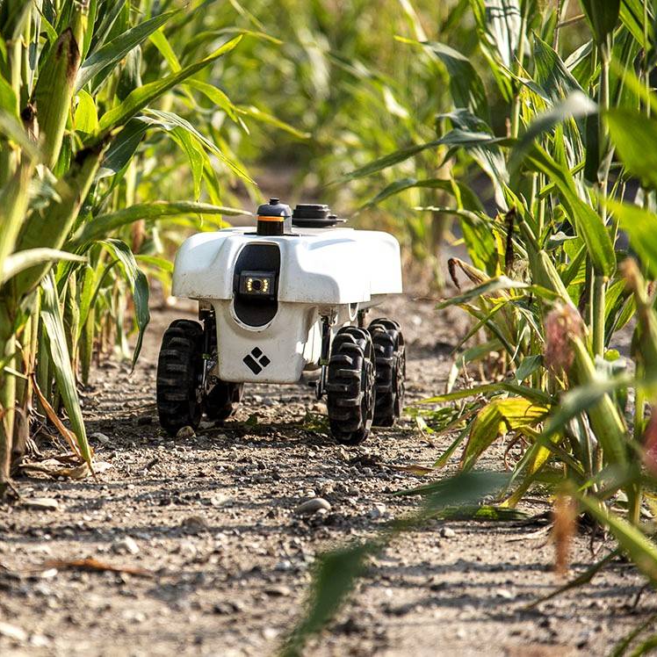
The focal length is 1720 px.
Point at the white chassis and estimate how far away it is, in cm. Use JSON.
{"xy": [300, 295], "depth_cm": 263.4}
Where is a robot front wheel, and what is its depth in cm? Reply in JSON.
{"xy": [364, 379], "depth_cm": 272.6}
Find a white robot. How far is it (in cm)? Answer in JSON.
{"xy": [285, 321], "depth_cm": 268.2}
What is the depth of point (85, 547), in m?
2.235
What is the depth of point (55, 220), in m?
2.256
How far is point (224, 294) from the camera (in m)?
2.662
